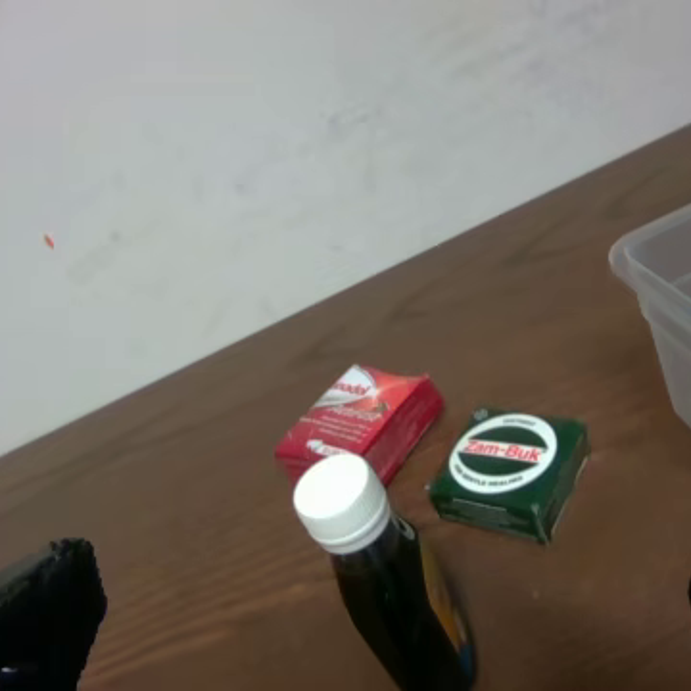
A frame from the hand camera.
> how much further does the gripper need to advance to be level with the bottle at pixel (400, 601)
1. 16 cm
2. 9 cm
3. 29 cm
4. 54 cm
2. 9 cm
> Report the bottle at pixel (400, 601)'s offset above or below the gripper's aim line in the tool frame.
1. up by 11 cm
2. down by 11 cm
2. down by 11 cm
